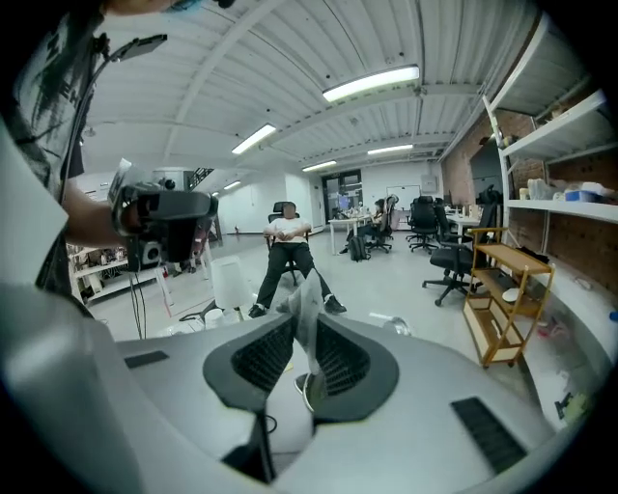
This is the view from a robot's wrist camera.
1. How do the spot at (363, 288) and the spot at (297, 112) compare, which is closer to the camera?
It looks like the spot at (363, 288) is nearer.
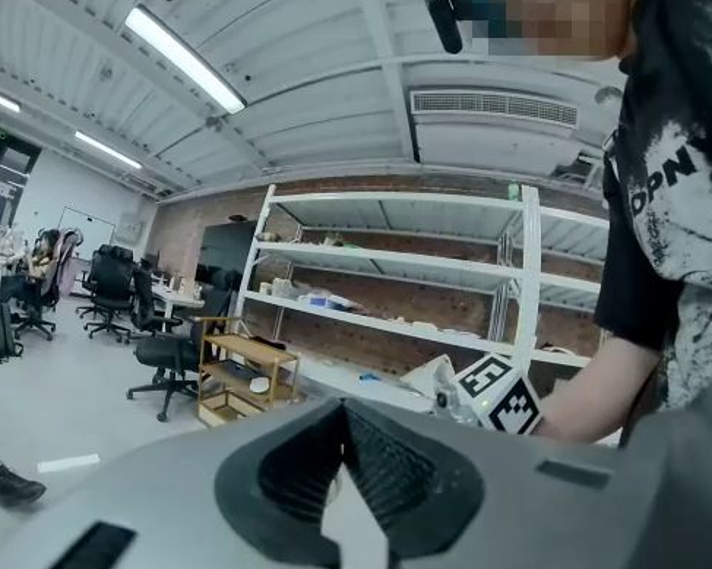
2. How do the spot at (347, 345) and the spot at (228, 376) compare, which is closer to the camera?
It looks like the spot at (228, 376) is nearer.
